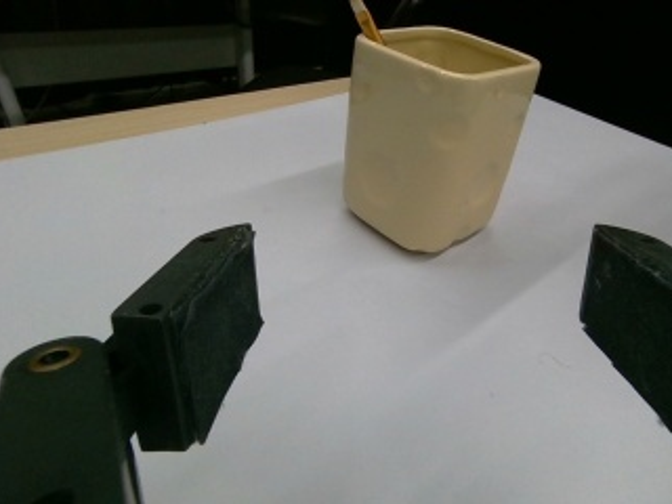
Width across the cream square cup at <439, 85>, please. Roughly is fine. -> Approximately 10 centimetres.
